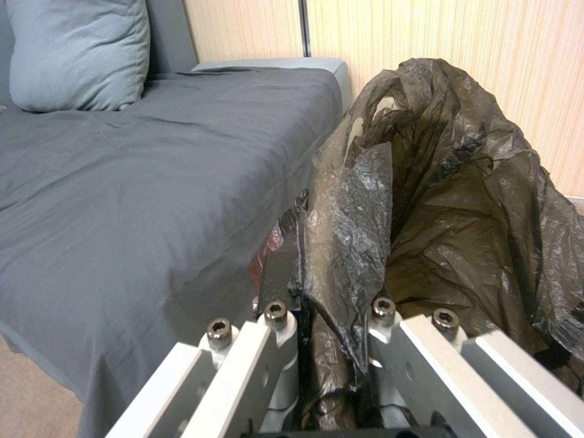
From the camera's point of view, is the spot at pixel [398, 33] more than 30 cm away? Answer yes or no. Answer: yes
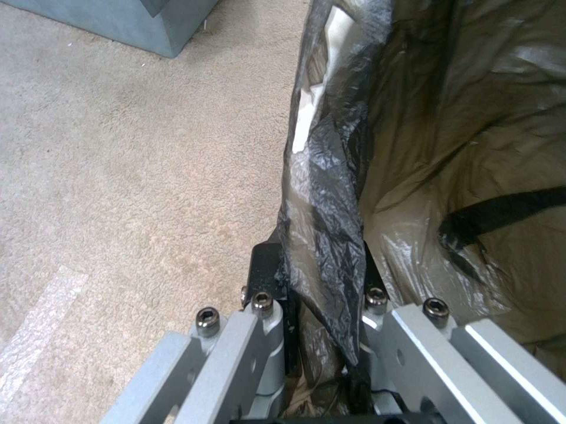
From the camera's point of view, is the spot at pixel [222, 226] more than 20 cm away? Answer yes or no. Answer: yes
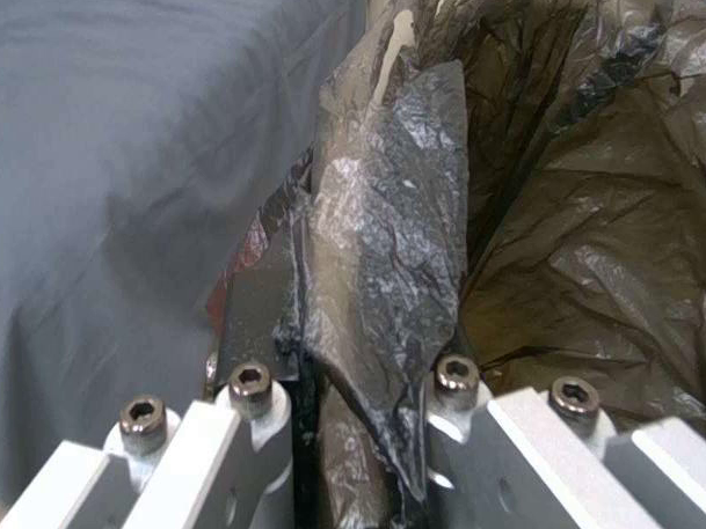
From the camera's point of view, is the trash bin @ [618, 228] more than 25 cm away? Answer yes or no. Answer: no
